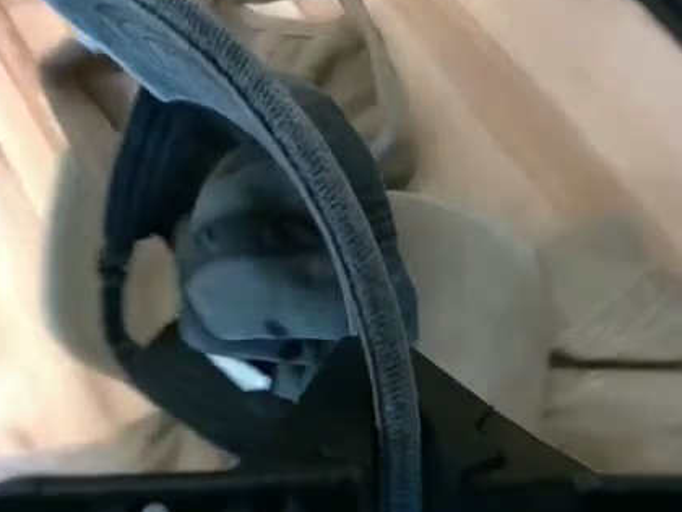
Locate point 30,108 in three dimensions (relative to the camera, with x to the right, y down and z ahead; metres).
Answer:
(-0.218, -0.104, 0.367)

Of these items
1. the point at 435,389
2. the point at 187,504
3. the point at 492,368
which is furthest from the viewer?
the point at 492,368

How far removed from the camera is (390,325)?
7.7 cm

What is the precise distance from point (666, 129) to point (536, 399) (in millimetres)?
159

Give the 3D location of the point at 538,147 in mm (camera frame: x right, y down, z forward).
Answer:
(109, -60, 293)

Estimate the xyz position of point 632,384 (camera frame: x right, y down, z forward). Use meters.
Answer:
(0.148, 0.065, 0.265)

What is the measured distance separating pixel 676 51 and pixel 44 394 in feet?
1.390

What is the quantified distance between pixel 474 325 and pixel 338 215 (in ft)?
0.649

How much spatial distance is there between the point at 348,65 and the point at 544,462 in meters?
0.292

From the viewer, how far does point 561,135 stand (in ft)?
0.957

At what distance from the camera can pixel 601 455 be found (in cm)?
26.2

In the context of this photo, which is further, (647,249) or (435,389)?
(647,249)

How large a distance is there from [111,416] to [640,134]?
34.6 cm

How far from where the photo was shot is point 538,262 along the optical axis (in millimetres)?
279

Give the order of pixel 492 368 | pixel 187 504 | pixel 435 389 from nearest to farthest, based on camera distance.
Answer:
1. pixel 187 504
2. pixel 435 389
3. pixel 492 368

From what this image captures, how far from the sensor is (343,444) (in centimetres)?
6.3

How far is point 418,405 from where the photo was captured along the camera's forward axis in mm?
76

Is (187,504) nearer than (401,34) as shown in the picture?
Yes

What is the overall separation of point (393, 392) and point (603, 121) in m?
0.268

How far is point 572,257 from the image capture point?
28.1 cm

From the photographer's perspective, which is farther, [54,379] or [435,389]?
[54,379]

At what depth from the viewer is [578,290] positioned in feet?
0.910

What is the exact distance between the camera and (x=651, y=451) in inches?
10.17
